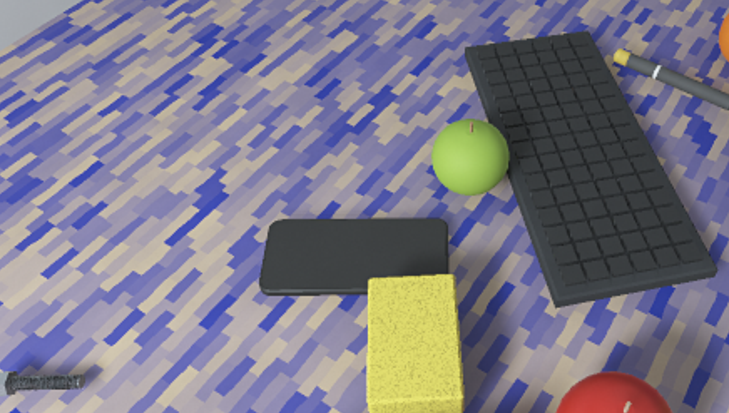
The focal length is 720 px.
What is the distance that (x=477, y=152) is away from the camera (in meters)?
0.558

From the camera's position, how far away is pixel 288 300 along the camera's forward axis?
554mm

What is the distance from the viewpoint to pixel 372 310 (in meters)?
0.493

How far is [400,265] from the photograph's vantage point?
1.817ft

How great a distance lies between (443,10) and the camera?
0.766 metres

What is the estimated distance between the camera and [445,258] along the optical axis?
554 mm

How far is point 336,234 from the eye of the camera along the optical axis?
0.578 meters

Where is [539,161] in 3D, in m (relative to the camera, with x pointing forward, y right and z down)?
(0.601, 0.150, -0.039)

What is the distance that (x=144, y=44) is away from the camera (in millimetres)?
765

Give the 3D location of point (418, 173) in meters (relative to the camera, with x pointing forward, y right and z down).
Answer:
(0.623, 0.048, -0.029)

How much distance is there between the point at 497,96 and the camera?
651 mm

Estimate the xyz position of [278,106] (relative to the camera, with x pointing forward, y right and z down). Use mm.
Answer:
(691, -79, -94)
